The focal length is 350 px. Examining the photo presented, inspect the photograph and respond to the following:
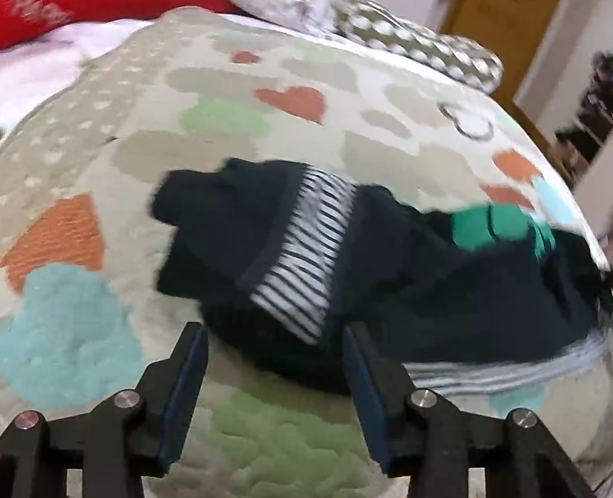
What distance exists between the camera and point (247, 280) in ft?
0.553

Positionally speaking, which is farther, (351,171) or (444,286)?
(351,171)

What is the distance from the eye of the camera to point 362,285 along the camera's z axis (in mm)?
208

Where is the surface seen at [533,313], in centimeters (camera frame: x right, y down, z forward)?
(17.6, 5.0, 22.8)

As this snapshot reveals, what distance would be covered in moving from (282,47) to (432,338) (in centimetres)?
49.8

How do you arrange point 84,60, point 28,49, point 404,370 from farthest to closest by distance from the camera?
1. point 28,49
2. point 84,60
3. point 404,370

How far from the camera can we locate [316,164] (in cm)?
31.9

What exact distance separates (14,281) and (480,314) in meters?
0.295

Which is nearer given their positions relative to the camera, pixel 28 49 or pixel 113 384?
pixel 113 384

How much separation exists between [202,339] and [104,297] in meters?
0.104

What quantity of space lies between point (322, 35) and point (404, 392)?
75.0cm

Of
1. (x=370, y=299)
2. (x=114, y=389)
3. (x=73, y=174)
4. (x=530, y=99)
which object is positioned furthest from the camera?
(x=530, y=99)

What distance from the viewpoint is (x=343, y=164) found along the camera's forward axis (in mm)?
330

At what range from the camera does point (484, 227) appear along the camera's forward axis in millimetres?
254

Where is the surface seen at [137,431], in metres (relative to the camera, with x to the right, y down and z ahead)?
(-0.037, 0.041, 0.064)

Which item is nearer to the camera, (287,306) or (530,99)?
(287,306)

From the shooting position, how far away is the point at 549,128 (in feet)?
7.442

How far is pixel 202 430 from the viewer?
149 millimetres

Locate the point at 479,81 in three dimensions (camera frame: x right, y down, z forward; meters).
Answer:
(0.421, -0.391, 0.697)

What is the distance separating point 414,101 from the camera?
50.6cm

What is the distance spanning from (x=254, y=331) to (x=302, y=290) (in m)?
0.032

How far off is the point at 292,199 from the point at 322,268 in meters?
0.043

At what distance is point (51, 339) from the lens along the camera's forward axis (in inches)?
5.70
